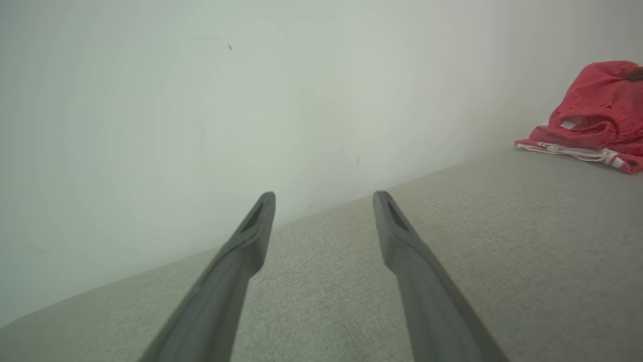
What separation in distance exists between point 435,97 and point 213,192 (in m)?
0.504

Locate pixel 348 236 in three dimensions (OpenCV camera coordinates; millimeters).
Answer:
(30, 50, 282)

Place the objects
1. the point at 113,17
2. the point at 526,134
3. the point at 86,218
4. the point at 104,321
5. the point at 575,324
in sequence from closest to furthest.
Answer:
1. the point at 575,324
2. the point at 104,321
3. the point at 113,17
4. the point at 86,218
5. the point at 526,134

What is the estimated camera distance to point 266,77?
0.412 meters

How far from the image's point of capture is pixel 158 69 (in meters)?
0.360

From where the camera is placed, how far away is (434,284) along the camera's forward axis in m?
0.070

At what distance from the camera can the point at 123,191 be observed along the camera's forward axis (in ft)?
1.306

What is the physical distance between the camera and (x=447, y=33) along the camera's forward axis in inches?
19.36

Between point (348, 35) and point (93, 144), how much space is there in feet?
1.502

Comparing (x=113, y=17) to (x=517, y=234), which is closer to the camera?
(x=517, y=234)

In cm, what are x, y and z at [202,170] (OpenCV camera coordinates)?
(-21.1, -3.8, 42.7)

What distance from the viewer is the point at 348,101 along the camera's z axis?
0.472 metres

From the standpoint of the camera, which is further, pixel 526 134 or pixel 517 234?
pixel 526 134

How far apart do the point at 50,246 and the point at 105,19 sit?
375 mm

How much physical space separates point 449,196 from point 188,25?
450 mm

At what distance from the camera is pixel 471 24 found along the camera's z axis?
504 millimetres

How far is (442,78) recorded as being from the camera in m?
0.522

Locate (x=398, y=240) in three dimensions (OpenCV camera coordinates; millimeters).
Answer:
(27, 17, 87)

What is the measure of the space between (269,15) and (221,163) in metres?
0.256

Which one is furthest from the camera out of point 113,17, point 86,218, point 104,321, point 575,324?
point 86,218

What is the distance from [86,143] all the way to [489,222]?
56.1cm

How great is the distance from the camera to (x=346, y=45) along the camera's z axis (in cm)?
43.6

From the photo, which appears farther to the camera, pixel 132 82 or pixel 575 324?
pixel 132 82
